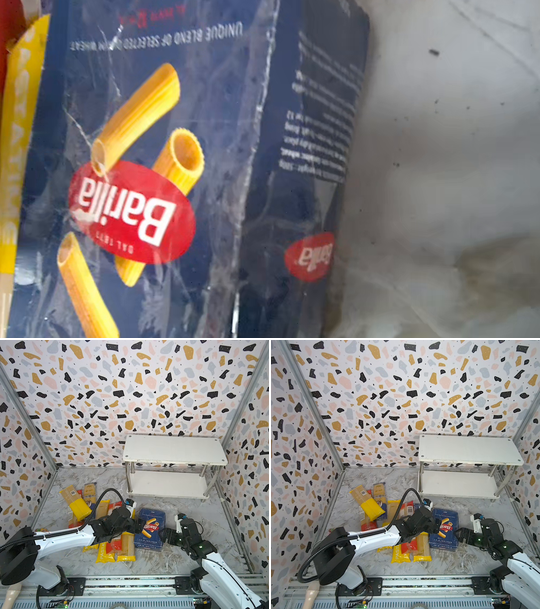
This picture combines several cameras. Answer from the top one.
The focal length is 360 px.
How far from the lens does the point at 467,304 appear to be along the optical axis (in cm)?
12.9

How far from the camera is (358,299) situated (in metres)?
0.151

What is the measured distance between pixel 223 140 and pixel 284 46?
33 millimetres

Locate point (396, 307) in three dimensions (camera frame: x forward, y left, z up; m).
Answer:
(0.142, -0.051, -0.052)

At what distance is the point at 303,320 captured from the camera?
5.16 inches

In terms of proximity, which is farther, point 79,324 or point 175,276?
point 79,324

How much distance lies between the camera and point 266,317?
0.377 feet

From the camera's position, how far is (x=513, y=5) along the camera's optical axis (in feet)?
0.438

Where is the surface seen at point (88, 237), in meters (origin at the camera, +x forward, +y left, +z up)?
(0.157, 0.080, -0.029)

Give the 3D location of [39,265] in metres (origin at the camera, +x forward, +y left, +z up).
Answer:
(0.176, 0.114, -0.045)

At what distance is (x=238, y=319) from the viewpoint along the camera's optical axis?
4.23 inches

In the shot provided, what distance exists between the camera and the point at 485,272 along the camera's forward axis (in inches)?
5.03

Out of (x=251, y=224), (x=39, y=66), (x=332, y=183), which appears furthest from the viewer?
(x=39, y=66)

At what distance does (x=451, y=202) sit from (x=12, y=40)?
0.309 meters

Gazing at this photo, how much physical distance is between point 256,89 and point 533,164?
0.098m

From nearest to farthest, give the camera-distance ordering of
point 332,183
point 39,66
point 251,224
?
point 251,224 < point 332,183 < point 39,66

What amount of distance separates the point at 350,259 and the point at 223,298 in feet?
0.220

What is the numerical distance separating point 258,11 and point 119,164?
8.2 cm

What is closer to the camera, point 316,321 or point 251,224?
point 251,224

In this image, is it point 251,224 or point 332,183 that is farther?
point 332,183

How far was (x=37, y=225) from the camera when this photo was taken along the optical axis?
0.179 meters

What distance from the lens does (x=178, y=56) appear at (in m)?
0.132
